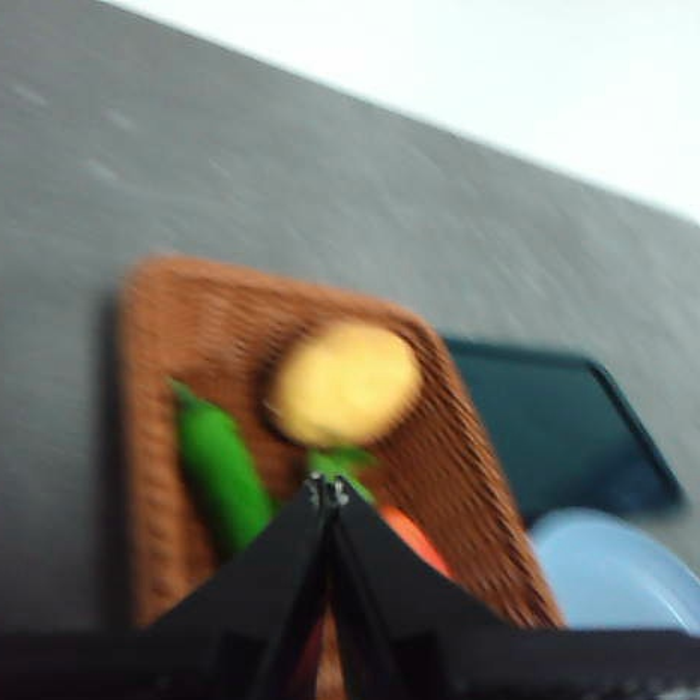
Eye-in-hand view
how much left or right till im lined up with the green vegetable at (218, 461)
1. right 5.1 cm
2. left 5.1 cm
2
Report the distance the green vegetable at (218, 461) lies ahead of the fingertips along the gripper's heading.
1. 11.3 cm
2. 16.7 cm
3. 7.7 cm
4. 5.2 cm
2
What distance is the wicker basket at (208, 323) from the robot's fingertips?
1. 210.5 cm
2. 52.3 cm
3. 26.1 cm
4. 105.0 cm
3
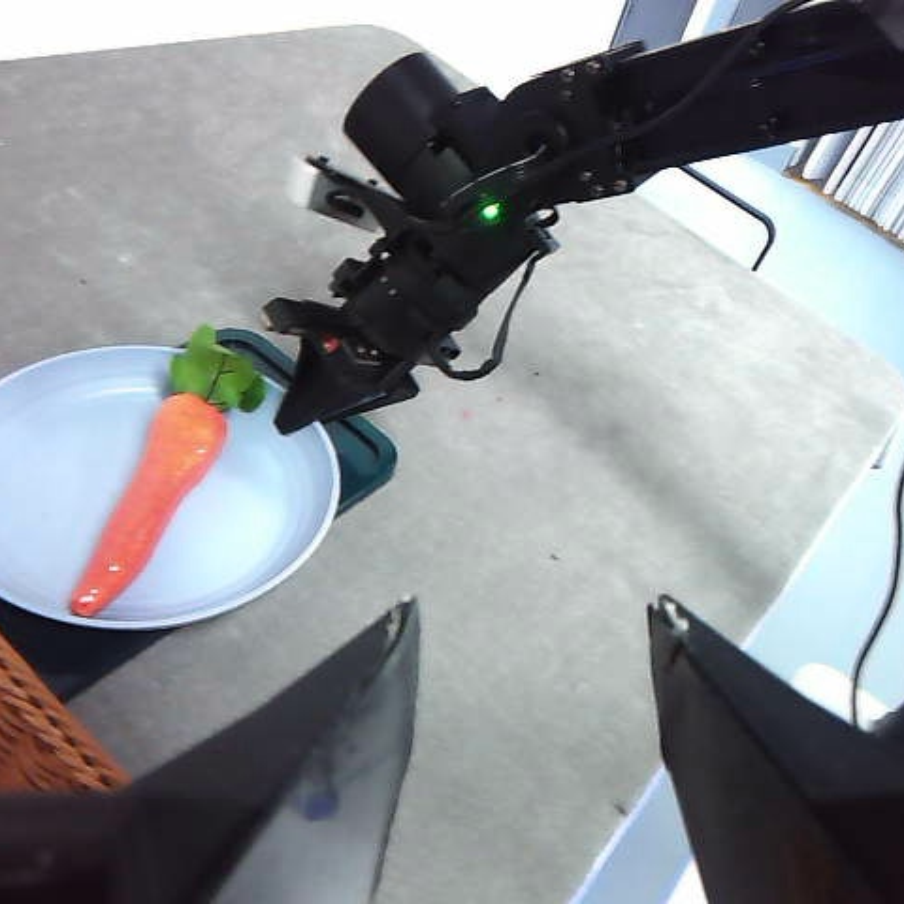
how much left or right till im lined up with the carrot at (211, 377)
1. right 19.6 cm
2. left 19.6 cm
2
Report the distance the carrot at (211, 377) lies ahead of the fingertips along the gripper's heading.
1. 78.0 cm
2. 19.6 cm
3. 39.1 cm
3
